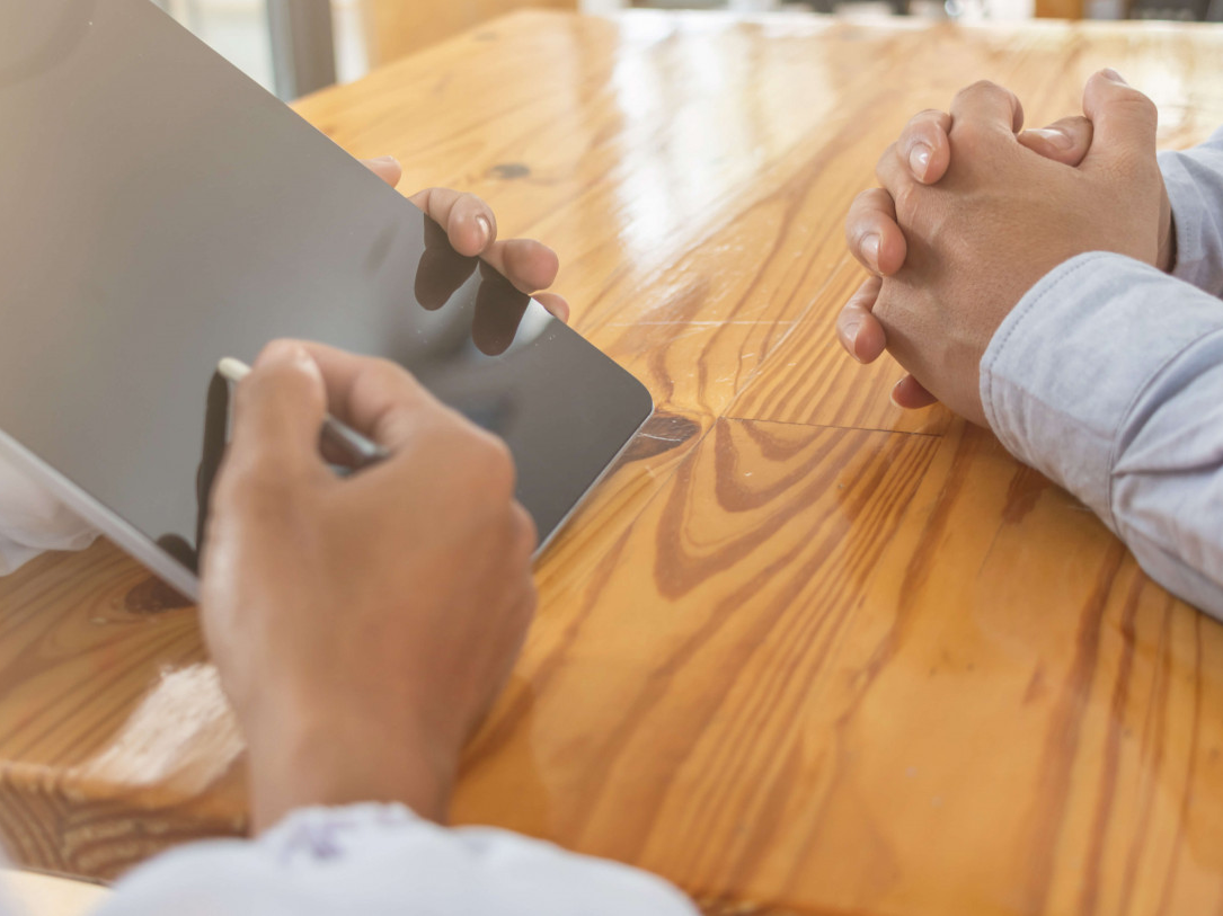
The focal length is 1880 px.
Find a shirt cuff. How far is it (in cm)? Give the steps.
Pixel: (1088, 365)
Opposite edges: (1019, 458), (1158, 270)
Apparent size = √((1158 − 1019)² + (458 − 270)²) = 234 px
Actual size ≈ 8.0 cm
Depth = focal length × actual size ÷ apparent size = 1880 × 8.0 ÷ 234 = 64.3 cm
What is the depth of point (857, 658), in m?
0.574
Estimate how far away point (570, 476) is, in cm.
67.4
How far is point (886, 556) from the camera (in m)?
0.634
